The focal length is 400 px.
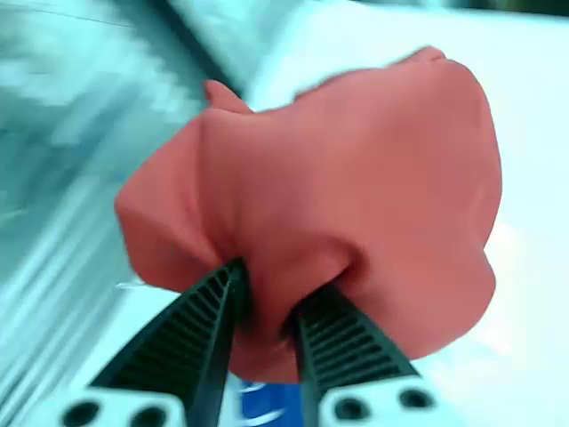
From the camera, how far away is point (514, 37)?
1.410 ft

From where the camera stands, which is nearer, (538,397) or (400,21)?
(538,397)

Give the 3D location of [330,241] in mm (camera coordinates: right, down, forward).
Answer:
(12, 7, 108)

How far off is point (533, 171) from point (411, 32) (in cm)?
23.4

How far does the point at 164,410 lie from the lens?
7.1 centimetres

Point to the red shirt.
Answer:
(356, 178)

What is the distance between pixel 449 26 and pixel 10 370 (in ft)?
2.15

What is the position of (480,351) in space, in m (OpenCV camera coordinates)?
(0.151, 0.106, 0.311)

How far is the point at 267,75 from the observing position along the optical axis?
1.815 ft

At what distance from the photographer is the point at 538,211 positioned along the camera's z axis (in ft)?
1.13

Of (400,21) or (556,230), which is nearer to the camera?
(556,230)

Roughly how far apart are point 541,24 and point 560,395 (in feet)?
1.20

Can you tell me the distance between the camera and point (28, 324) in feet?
1.65

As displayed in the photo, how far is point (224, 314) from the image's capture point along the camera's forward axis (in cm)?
10.7

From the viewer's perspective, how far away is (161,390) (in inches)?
3.16

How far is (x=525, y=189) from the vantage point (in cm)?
35.5

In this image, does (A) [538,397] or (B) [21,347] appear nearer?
(A) [538,397]

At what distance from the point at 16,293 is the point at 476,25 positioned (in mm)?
646
